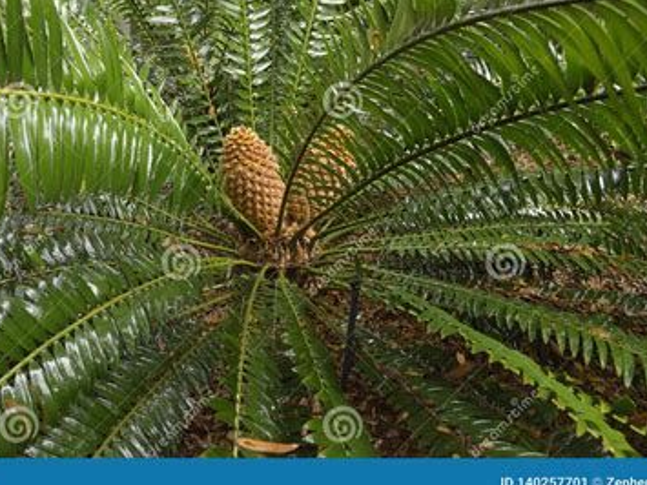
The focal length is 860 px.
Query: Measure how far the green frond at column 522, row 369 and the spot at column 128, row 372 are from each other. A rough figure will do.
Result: approximately 1.2 metres
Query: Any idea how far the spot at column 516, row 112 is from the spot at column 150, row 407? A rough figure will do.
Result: approximately 1.4 metres
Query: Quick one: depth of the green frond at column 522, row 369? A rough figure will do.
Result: approximately 2.1 metres
